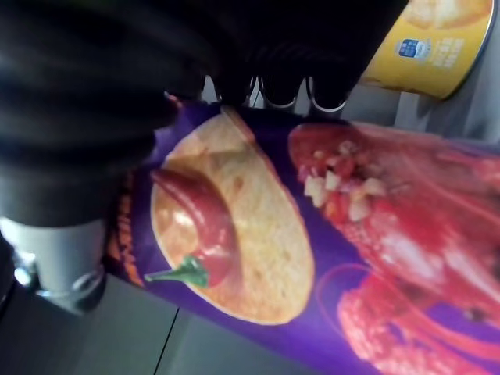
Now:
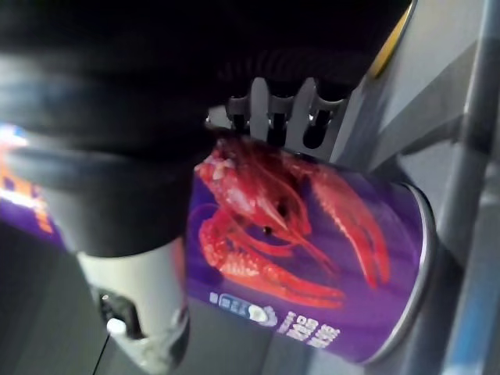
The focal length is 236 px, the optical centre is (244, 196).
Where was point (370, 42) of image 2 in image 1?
on the gripper
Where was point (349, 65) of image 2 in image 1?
on the gripper
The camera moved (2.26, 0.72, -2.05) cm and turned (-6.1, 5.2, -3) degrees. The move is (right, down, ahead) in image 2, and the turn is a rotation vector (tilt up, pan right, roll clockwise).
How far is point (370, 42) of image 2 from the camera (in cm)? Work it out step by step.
Match in image 1: it moves with the camera, so can't triangulate
Depth ≈ 6.1 cm
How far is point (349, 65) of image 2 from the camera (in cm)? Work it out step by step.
Match in image 1: it moves with the camera, so can't triangulate
Depth ≈ 6.8 cm
